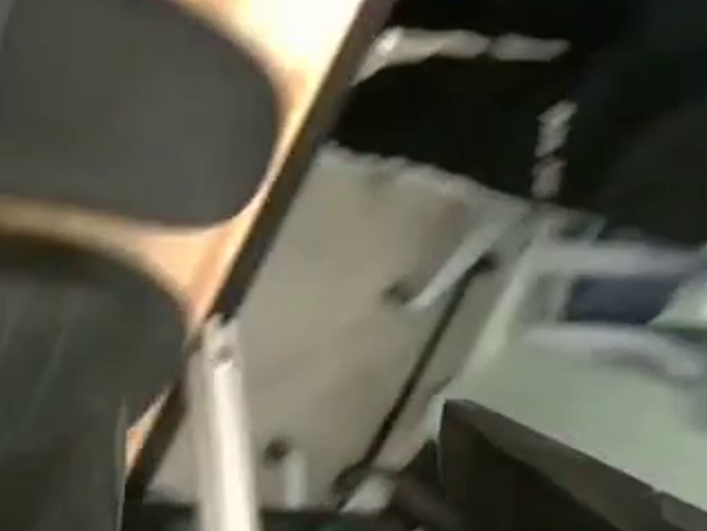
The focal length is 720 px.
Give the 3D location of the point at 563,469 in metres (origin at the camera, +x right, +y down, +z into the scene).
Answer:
(0.023, 0.023, 0.084)

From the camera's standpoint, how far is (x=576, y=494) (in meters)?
0.078

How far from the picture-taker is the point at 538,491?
8.2 centimetres

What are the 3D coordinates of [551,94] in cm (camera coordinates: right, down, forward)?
(17.9, -15.8, 72.5)

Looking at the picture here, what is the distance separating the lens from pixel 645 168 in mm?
684

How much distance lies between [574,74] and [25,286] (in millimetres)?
618

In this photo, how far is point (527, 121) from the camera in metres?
0.744

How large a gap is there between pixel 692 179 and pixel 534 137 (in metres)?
0.143

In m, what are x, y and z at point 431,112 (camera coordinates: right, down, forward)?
(0.080, -0.167, 0.829)

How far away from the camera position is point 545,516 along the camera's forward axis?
0.081 meters

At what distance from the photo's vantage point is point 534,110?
73.7 centimetres

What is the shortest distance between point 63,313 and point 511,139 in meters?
0.619

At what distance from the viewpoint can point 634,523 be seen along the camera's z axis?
72mm

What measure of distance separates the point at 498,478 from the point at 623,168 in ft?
2.138

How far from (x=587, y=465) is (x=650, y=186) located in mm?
649

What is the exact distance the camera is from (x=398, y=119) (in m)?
0.866

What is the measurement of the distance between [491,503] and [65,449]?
0.172 ft

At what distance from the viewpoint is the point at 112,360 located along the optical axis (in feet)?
0.747
